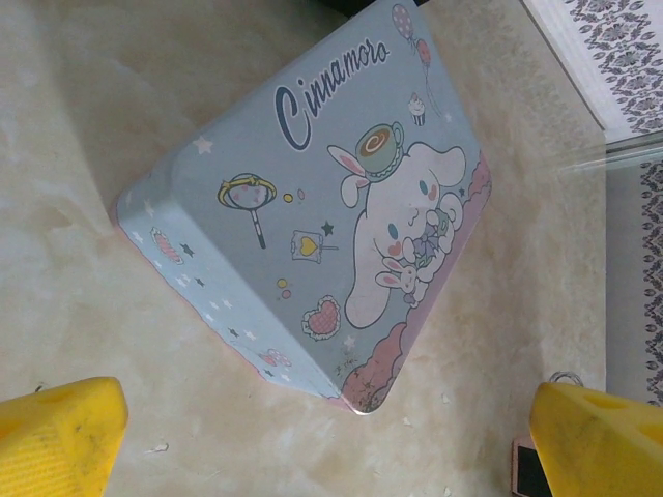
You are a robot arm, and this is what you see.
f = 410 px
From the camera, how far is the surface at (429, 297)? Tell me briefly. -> 20.0 cm from the camera.
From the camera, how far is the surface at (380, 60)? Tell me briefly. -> 18.9 cm from the camera.
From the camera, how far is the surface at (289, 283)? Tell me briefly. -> 14.5 cm from the camera.
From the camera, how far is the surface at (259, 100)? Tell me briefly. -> 14.3 cm from the camera.
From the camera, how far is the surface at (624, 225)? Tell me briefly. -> 73.6 cm from the camera.
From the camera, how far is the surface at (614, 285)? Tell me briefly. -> 71.5 cm from the camera.
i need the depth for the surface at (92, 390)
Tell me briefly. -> It's about 8.2 cm away.
